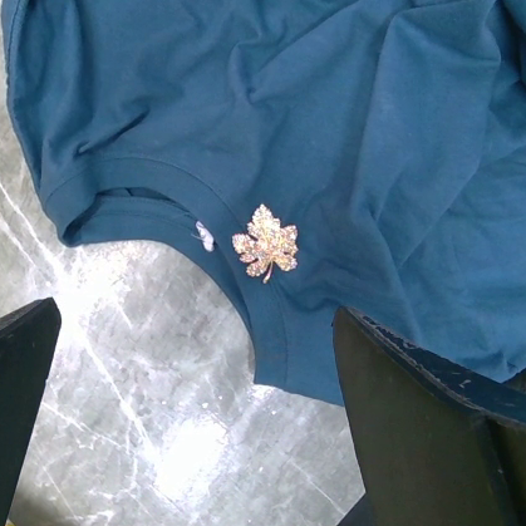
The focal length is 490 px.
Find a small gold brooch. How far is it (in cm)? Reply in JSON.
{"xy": [271, 246], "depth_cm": 30.1}
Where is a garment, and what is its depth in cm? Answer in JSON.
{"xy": [411, 103], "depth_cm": 26.8}
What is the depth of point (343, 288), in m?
0.29
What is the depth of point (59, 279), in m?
0.31
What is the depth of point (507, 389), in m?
0.09
